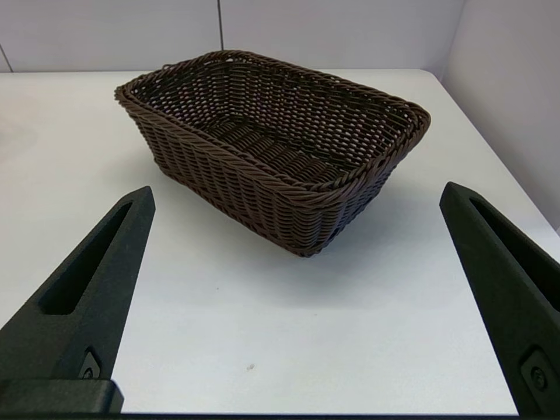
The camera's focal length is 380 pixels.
pixel [472, 83] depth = 67 cm
3D dist the dark brown basket @ [273, 146] to pixel [464, 156] = 27 cm
closest to lens, the dark brown basket @ [273, 146] or pixel [318, 205] = Pixel [318, 205]
pixel [464, 156] distance from viewpoint = 55 cm
far object pixel [213, 175] vs pixel [489, 32] = Pixel [489, 32]
distance from camera to pixel [57, 164] = 52 cm
pixel [552, 153] z-depth = 48 cm
